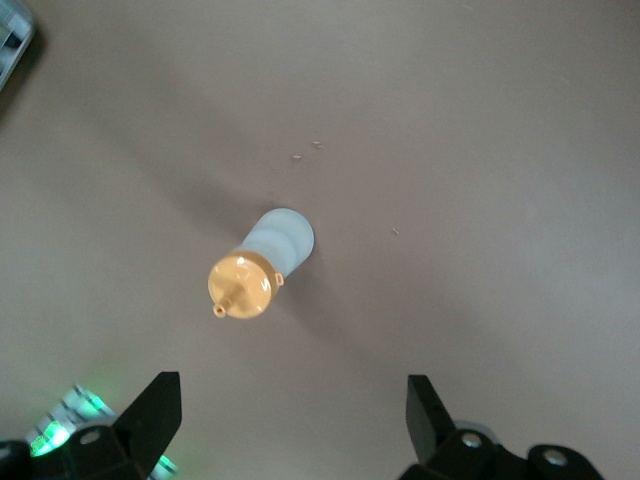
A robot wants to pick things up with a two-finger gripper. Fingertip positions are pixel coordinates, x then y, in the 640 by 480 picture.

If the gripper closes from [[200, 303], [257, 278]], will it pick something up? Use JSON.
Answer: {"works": true}

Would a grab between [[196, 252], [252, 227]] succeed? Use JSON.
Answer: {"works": false, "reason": "slips"}

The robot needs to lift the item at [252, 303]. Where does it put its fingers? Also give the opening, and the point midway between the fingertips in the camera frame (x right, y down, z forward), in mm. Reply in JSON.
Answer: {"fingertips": [[207, 264], [249, 328]], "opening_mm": 59, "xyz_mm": [-71, 42, 294]}

